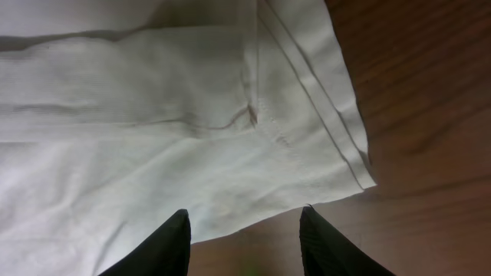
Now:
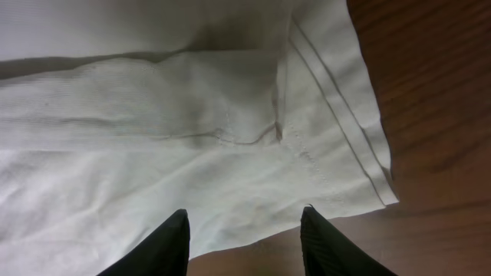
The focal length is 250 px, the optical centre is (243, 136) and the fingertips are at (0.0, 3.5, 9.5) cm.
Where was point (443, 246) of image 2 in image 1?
[420, 227]
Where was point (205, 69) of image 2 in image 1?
[168, 48]
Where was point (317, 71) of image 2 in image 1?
[290, 52]
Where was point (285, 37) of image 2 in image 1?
[253, 14]
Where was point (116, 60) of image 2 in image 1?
[72, 40]
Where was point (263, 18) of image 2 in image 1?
out of view
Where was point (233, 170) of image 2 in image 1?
[209, 158]
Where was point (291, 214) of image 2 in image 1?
[272, 201]
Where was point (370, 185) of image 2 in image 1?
[348, 169]
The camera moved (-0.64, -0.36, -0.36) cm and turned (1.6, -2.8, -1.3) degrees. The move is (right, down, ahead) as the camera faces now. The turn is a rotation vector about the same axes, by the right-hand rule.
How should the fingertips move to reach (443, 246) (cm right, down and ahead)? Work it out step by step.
In image 1: (420, 227)
Lens distortion: small
Corrected for the turn = (420, 227) rotated by (-1.6, 2.8, 1.3) degrees = (439, 243)
Disparity in x = 439 - 443 = -4 px, too small to triangulate
Depth by eye ≈ 17.5 cm
Right of the camera ≈ 14.2 cm
Down from the camera ≈ 7.8 cm
From the fingertips = (right, down, depth) - fingertips = (14.2, 7.8, 17.5) - (0.0, 3.5, 9.5) = (14.2, 4.3, 8.0) cm
If I closed now, would that point be between the fingertips? no
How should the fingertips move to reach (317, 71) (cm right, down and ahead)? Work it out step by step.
In image 1: (290, 52)
Lens distortion: small
Corrected for the turn = (290, 52) rotated by (-1.6, 2.8, 1.3) degrees = (304, 60)
Disparity in x = 304 - 317 = -13 px
Pixels from centre = 304 - 243 = 61 px
Depth = (focal length × move right - pixels from centre × move ahead) / disparity = (250 × (-0.64) - 61 × (-0.36)) / (-13) = (-160 - (-21.96)) / (-13) = -138.04 / (-13) = 10.6 cm
Right of the camera = (x - centre x) × depth / focal length = (317 - 243) × 10.6 / 250 = 3.1 cm
Down from the camera = (y - centre y) × depth / focal length = (71 - 136) × 10.6 / 250 = -2.8 cm
From the fingertips = (right, down, depth) - fingertips = (3.1, -2.8, 10.6) - (0.0, 3.5, 9.5) = (3.1, -6.3, 1.1) cm
If I closed now, would that point be between the fingertips? no
